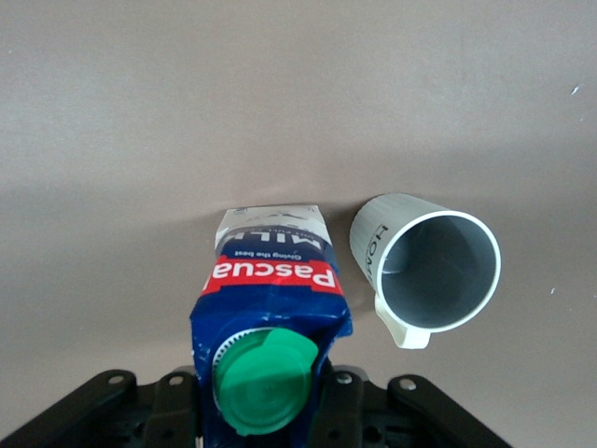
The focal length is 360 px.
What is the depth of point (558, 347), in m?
0.37
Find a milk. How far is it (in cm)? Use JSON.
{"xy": [270, 289], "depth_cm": 12.3}
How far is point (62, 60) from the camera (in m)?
0.27
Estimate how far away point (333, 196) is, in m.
0.31
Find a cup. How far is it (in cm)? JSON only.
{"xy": [429, 271], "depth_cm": 30.3}
